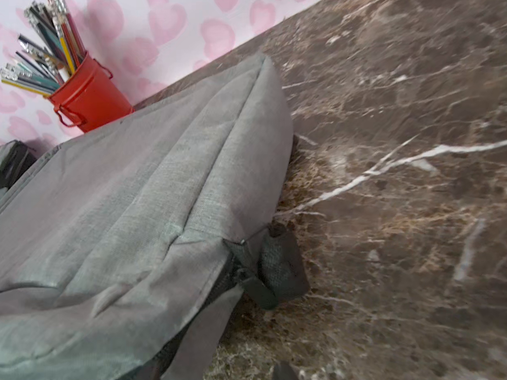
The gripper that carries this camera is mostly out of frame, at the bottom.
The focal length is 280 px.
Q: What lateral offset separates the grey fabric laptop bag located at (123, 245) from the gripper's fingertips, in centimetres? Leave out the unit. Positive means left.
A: +4.7
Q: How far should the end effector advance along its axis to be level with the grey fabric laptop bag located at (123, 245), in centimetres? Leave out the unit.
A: 6.0
